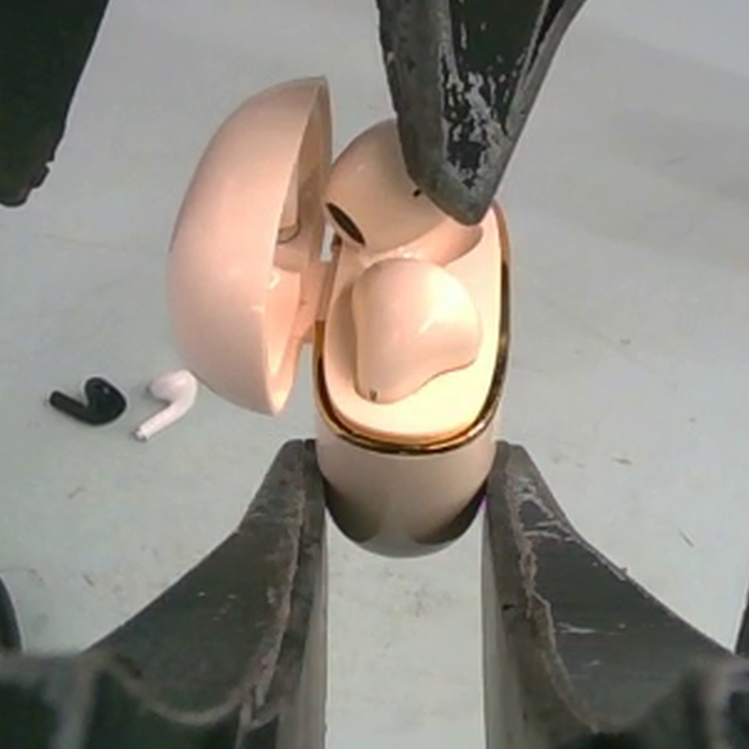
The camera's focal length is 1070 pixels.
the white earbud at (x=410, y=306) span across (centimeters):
1.4
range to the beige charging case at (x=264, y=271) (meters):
0.110
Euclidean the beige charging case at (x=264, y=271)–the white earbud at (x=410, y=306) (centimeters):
1.7
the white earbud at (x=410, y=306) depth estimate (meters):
0.117
